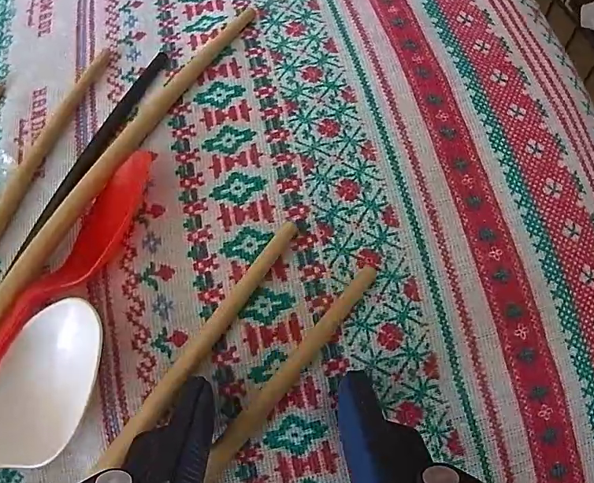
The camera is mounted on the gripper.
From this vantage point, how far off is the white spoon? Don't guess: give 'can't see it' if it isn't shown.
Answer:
11.3 cm
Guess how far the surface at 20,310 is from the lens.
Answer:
12.1 cm
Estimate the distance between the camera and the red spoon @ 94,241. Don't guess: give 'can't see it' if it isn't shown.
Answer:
13.1 cm
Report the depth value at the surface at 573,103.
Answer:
14.8 cm
